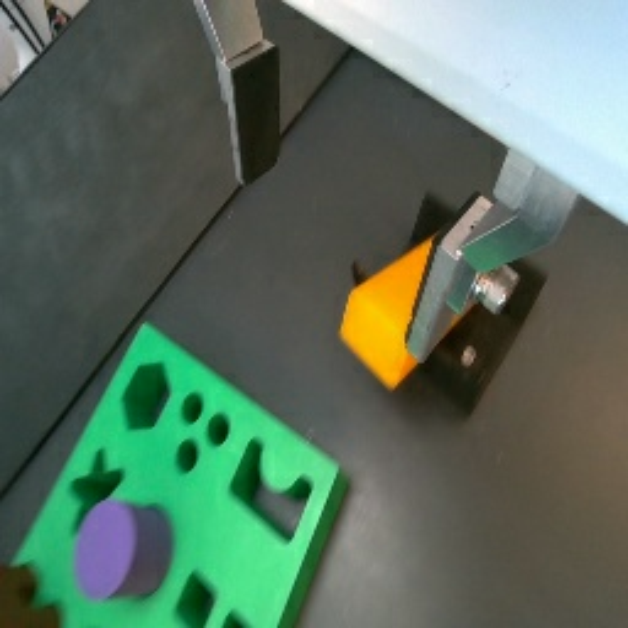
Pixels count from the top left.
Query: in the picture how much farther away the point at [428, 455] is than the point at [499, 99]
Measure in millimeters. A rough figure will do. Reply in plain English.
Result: That's about 261 mm.
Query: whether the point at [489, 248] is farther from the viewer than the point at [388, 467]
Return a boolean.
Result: False
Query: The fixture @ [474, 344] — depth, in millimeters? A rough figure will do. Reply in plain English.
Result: About 342 mm.
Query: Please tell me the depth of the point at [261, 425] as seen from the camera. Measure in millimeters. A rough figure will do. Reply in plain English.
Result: 322 mm from the camera.
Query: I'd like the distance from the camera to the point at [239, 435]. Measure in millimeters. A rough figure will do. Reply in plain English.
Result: Maybe 324 mm.
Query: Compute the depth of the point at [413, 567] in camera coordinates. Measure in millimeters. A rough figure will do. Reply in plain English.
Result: I'd say 304 mm.
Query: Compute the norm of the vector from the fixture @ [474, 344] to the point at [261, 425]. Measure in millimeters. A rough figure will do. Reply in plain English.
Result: Best guess: 195 mm.
